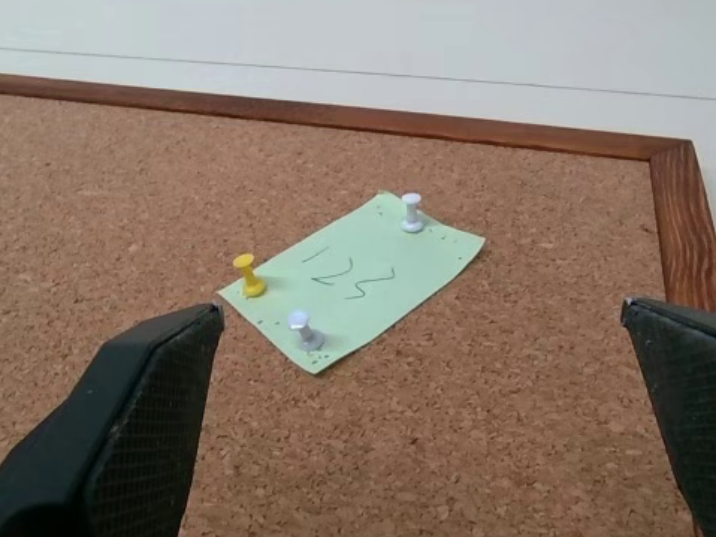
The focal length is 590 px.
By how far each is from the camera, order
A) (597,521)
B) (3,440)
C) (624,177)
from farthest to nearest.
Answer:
1. (624,177)
2. (3,440)
3. (597,521)

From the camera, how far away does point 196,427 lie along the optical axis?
88 mm

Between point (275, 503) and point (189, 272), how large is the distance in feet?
0.29

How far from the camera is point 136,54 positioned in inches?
14.37

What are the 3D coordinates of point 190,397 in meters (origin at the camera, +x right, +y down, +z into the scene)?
(-0.024, 0.019, 0.086)

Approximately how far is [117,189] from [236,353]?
105 millimetres

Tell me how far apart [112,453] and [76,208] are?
185 millimetres

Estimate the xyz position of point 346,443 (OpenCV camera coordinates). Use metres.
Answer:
(-0.003, 0.042, 0.143)

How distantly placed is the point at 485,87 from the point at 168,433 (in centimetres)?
28.2

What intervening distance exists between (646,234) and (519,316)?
0.203 ft

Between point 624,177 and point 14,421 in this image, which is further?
point 624,177

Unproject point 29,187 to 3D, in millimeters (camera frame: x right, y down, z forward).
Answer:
(-132, -32, 236)

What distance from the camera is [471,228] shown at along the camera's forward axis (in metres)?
0.20

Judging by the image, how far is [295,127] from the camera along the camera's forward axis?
0.26 m

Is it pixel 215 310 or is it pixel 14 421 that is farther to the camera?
pixel 14 421

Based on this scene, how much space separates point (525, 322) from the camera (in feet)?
0.56

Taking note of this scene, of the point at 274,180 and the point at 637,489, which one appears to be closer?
the point at 637,489

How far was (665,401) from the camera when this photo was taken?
0.290 feet

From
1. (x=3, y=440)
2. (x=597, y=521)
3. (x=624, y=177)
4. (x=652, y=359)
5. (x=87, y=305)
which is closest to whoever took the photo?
(x=652, y=359)

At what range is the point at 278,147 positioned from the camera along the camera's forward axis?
9.86 inches

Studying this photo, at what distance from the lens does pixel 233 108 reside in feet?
0.90

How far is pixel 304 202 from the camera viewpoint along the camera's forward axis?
0.22 metres

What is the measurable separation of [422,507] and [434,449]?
15 millimetres
